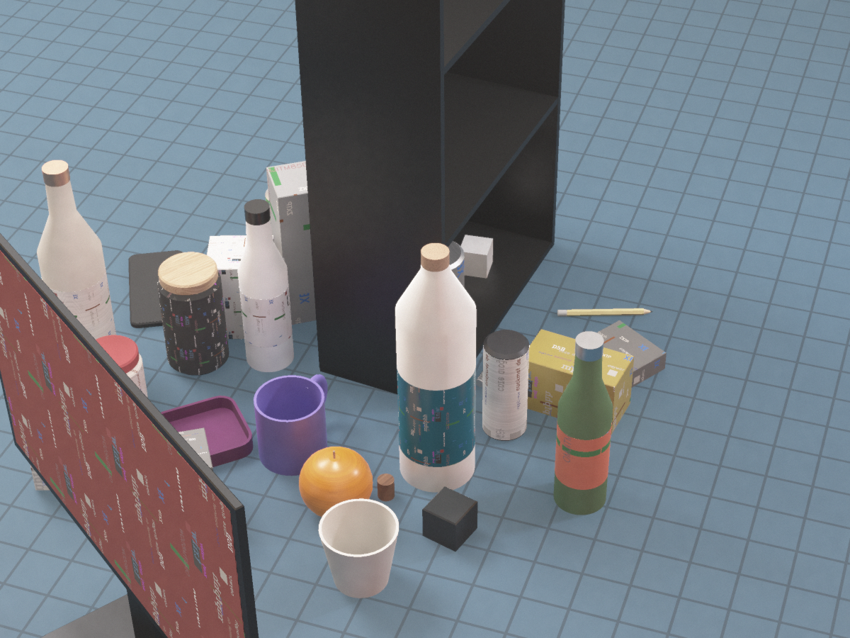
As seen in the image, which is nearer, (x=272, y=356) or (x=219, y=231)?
(x=272, y=356)

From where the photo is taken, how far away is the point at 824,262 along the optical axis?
7.468 ft

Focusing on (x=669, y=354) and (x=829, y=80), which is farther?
(x=829, y=80)

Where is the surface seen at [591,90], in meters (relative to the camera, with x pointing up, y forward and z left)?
(0.356, 2.633, -0.259)

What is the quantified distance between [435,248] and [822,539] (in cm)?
54.4

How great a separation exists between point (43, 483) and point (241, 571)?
26.94 inches

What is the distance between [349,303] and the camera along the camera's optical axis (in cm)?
202.0

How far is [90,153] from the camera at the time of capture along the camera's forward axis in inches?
98.77

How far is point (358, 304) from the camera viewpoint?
2.014 meters

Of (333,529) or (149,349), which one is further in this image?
(149,349)

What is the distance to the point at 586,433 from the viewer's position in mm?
1832

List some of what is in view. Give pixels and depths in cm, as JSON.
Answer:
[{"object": "cylinder", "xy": [385, 487], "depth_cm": 191.7}, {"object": "bottle", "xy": [74, 256], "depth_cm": 197.5}]

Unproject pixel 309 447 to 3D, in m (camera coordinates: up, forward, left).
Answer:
(-0.148, 1.947, 0.134)

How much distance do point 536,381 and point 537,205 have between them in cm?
34.5

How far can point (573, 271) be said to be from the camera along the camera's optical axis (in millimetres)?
2267

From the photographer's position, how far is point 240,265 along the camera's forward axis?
80.20 inches

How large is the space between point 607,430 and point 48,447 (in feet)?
1.957

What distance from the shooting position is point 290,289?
84.61 inches
